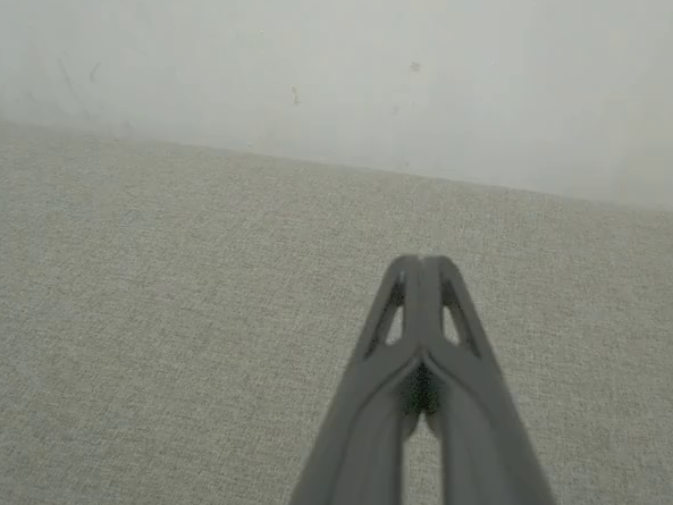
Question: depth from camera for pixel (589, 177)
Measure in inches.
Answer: 20.9

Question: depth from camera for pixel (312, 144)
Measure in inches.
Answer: 24.2

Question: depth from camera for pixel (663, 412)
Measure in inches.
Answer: 9.5

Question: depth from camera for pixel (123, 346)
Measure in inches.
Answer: 11.5

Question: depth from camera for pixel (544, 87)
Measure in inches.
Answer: 19.5

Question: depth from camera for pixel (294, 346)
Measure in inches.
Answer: 11.3

